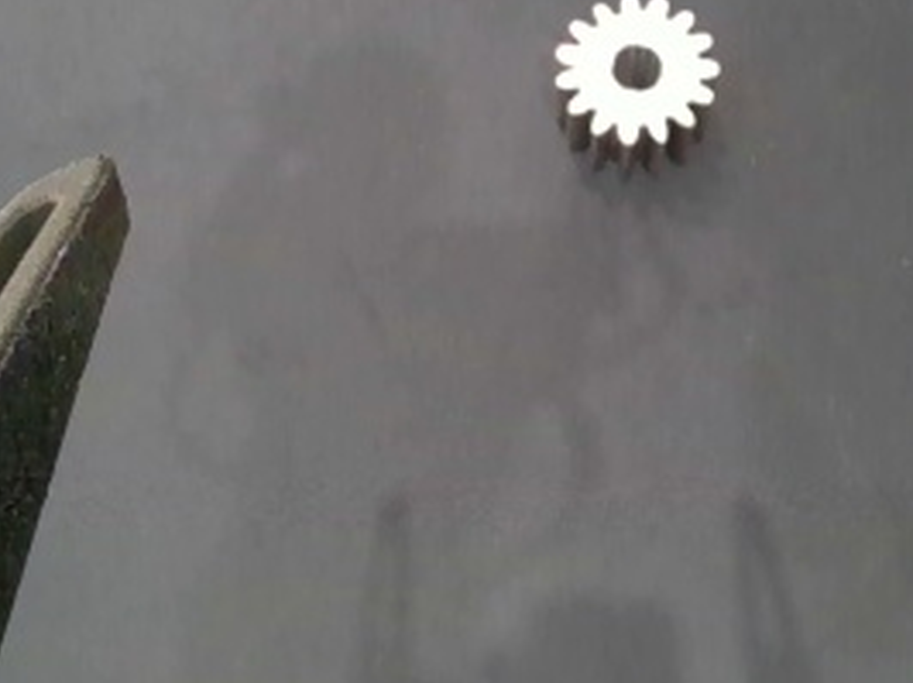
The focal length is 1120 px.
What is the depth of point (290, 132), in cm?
38.1
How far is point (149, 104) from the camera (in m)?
0.387
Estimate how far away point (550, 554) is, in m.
0.337
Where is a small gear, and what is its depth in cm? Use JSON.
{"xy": [640, 70], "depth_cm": 36.7}
